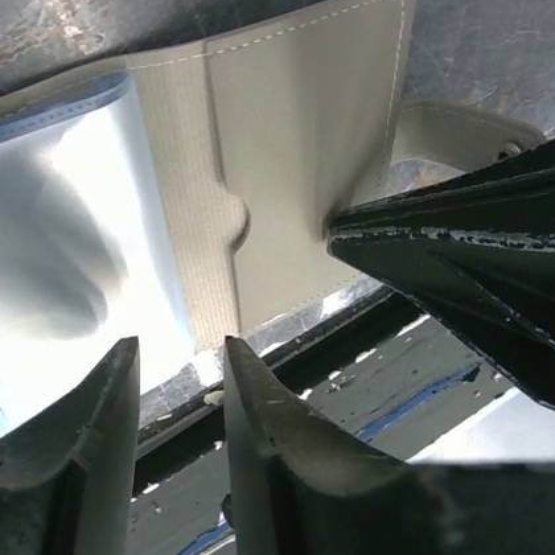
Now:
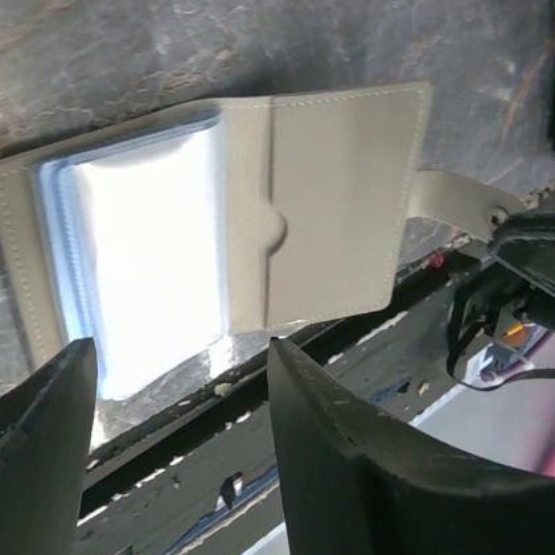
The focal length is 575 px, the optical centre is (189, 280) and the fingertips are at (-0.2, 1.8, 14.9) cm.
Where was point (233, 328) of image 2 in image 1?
[201, 344]
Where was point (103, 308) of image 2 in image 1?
out of view
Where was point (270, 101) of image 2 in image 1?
[202, 47]
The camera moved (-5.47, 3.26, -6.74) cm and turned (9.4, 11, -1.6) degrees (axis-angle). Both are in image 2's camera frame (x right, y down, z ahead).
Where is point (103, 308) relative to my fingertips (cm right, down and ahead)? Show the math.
Match in image 1: out of view, so can't triangulate
Depth by eye ~ 19.2 cm
Right of the camera = (x - centre x) * depth / focal length = (103 - 189) * 19.2 / 575 = -2.9 cm
Down from the camera = (y - centre y) * depth / focal length = (308 - 280) * 19.2 / 575 = 0.9 cm
From the fingertips = (right, down, depth) - fingertips = (-2.9, 0.9, 19.2) - (-0.2, 1.8, 14.9) = (-2.7, -0.9, 4.3) cm
Between the fingers? no
